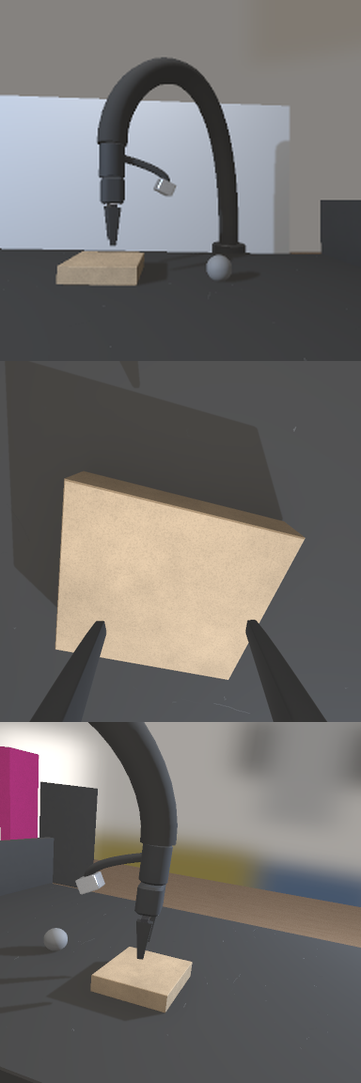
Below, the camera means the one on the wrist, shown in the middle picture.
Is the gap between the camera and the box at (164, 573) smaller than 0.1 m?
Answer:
no
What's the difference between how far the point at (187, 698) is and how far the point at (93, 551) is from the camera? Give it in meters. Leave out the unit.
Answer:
0.103
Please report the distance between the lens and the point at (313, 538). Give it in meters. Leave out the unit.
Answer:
0.161
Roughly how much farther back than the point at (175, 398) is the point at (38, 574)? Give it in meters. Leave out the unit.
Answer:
0.043
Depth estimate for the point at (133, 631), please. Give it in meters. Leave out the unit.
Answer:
0.154
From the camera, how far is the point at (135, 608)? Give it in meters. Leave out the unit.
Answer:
0.146
